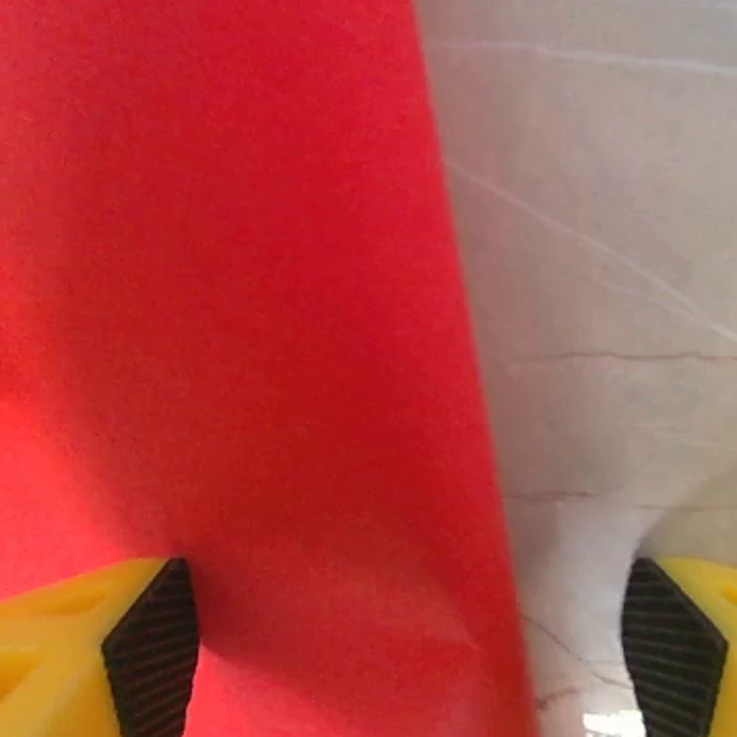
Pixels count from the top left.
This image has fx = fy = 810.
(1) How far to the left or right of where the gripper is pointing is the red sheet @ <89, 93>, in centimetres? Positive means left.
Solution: +3
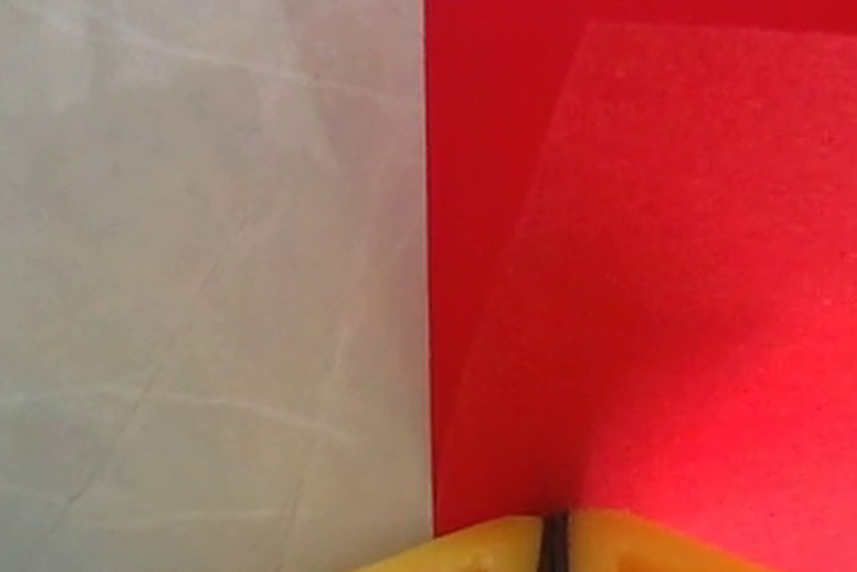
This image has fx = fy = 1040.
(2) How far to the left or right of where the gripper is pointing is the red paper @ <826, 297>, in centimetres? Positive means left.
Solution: -2
